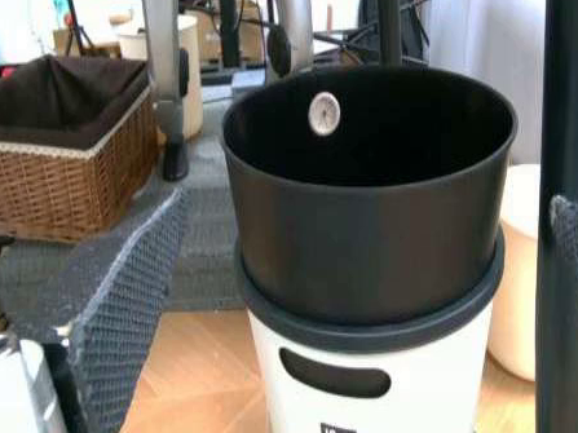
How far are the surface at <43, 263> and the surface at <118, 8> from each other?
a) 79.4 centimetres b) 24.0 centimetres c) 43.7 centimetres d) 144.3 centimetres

d

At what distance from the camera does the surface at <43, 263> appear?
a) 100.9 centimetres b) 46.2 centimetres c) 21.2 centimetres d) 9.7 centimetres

a

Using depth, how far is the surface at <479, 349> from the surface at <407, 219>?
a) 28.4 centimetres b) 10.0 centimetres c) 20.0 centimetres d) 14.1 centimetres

d

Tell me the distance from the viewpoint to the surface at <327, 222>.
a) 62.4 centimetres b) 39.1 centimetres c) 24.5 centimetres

c

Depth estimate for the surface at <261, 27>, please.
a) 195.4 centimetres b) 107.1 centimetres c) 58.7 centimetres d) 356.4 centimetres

a

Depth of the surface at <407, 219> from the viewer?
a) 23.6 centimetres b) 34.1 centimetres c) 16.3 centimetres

a

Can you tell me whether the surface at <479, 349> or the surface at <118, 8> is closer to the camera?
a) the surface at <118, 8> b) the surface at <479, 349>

b

